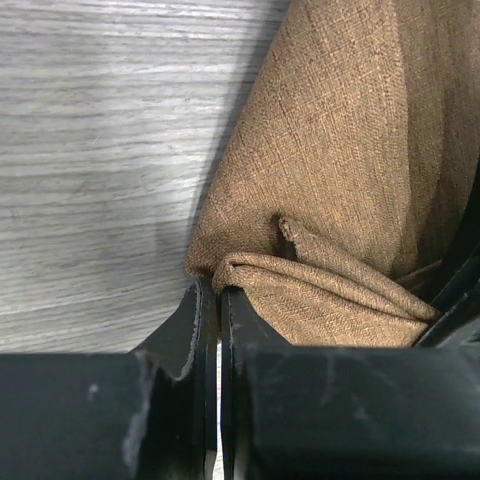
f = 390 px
Is the cloth at [335, 205] less than 80 millimetres from where the fingers end?
A. No
B. Yes
B
